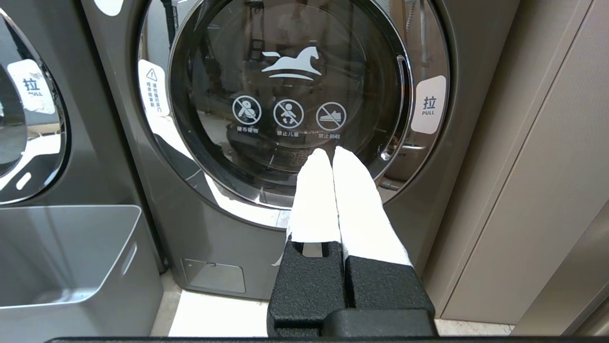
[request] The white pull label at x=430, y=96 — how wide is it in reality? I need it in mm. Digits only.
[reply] 51
